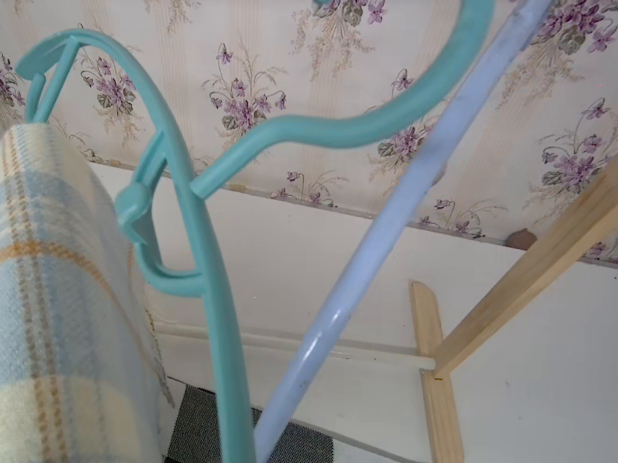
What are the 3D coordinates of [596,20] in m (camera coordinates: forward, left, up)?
(0.477, -0.283, 0.198)

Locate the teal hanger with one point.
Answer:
(217, 307)

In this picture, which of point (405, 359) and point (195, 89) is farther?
point (195, 89)

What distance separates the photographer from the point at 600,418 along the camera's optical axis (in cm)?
50.5

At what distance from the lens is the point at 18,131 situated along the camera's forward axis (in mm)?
168

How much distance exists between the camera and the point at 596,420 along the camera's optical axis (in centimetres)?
50.2

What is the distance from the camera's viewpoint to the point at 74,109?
60.6 centimetres

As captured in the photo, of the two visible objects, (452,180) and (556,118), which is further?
(452,180)

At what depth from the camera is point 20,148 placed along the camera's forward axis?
16.1 cm

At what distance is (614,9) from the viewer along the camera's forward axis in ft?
1.54

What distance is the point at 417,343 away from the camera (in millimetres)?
520

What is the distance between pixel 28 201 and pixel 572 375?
23.78 inches

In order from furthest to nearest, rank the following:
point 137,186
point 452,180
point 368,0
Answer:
point 452,180, point 368,0, point 137,186

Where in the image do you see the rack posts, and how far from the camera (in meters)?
(617, 205), 0.282 meters

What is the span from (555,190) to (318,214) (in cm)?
32.3

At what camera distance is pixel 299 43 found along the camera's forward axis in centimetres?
51.5

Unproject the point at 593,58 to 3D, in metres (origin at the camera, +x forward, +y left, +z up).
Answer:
(0.502, -0.297, 0.171)

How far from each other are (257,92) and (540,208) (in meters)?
0.44

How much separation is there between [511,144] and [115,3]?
54.9 cm
